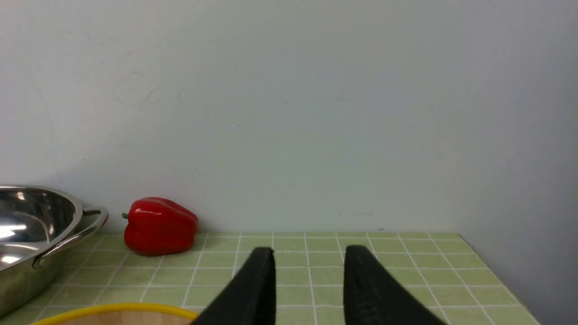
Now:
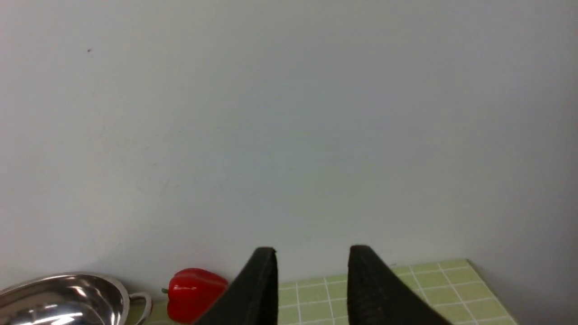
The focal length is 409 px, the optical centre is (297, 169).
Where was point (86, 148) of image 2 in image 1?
[63, 37]
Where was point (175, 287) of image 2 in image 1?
[137, 209]
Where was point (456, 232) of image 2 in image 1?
[452, 201]
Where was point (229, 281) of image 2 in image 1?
[199, 222]
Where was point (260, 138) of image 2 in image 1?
[256, 57]
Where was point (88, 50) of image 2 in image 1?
out of view
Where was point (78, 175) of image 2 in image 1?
[49, 67]
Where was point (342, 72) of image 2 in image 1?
out of view
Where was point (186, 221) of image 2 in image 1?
[161, 142]
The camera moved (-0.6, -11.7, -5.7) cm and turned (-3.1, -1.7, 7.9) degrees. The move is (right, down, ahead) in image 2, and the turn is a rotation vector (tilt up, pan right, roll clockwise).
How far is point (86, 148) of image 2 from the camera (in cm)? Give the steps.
Same point in image 1: (63, 37)
Lens distortion: small
Corrected for the turn = (63, 37) rotated by (3.1, 1.7, -7.9) degrees = (58, 48)
Shift in y = 48 - 148 = -100 px
Pixels from centre = 48 - 169 = -121 px
Depth = (focal length · move down - pixels from centre · move ahead) / shift = (409 · (-11.7) - (-121) · (-5.7)) / (-100) = (-4785.3 - 689.7) / (-100) = -5475 / (-100) = 54.8 cm
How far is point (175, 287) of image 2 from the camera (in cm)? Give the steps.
Same point in image 1: (137, 209)
Lens distortion: small
Corrected for the turn = (137, 209) rotated by (3.1, 1.7, -7.9) degrees = (157, 207)
Shift in y = 207 - 287 = -80 px
Pixels from centre = 207 - 169 = 38 px
Depth = (focal length · move down - pixels from centre · move ahead) / shift = (409 · (-11.7) - 38 · (-5.7)) / (-80) = (-4785.3 - (-216.6)) / (-80) = -4568.7 / (-80) = 57.1 cm
